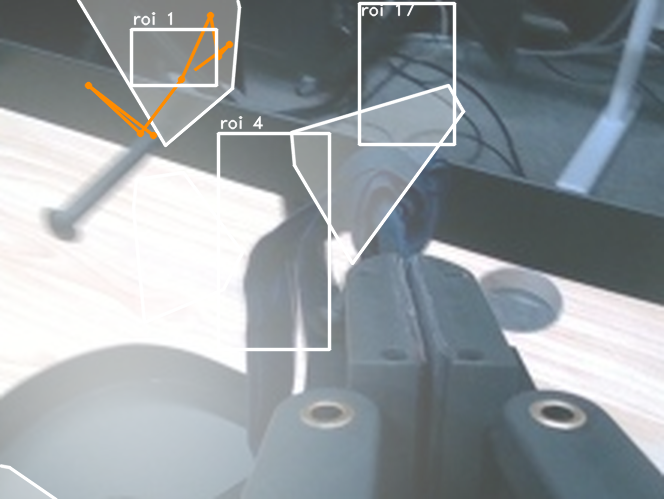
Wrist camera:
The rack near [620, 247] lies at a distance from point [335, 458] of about 3.6 in.
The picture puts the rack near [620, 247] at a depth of 5.2 in.
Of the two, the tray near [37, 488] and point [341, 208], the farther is the tray near [37, 488].
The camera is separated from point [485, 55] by 71.5 in.
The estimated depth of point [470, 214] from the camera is 5.5 in.
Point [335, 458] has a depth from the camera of 2.6 in.
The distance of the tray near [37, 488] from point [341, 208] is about 9.6 in.
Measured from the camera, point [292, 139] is 6.0 in away.
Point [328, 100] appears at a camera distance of 67.1 in.
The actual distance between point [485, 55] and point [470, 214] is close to 70.9 in.
